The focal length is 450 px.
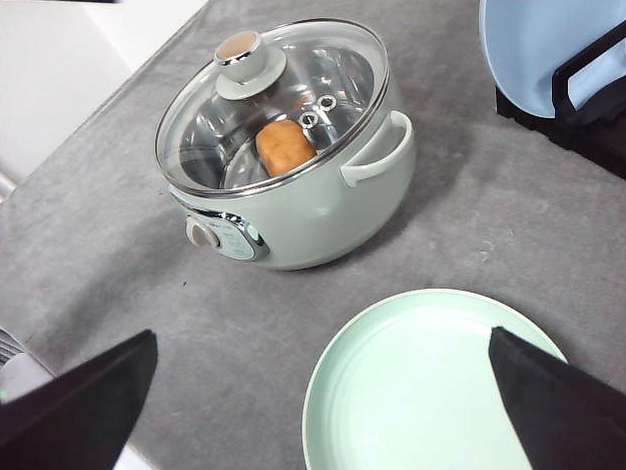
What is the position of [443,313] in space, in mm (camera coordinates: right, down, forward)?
(109, 65, 376)

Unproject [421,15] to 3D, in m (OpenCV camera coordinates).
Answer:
(0.160, -0.325, 0.670)

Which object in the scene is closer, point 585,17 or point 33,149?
point 585,17

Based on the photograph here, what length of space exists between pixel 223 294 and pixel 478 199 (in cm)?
28.2

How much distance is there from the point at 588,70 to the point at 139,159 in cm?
60.7

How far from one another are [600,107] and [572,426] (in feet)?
1.461

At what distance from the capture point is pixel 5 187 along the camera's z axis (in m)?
1.368

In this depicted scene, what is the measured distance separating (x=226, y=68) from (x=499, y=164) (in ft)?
0.926

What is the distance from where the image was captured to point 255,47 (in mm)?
389

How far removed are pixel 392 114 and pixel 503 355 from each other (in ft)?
0.992

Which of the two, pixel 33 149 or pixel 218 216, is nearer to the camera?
pixel 218 216

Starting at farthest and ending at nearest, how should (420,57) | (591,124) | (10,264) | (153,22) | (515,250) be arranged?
(153,22), (10,264), (420,57), (591,124), (515,250)

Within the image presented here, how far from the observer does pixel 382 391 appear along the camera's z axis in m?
0.366

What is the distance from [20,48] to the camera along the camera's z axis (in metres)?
1.295

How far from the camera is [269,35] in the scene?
500 millimetres

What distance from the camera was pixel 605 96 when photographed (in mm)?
435

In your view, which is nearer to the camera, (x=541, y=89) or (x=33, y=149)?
(x=541, y=89)

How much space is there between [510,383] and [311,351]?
1.056 feet

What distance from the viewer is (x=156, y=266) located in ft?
1.826

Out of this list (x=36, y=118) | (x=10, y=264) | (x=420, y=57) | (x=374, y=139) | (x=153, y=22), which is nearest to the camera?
(x=374, y=139)

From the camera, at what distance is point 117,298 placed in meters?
0.549

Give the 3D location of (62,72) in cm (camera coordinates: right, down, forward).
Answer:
(-76.1, -49.4, 140.1)

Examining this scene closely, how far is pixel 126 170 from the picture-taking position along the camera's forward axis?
0.708 meters
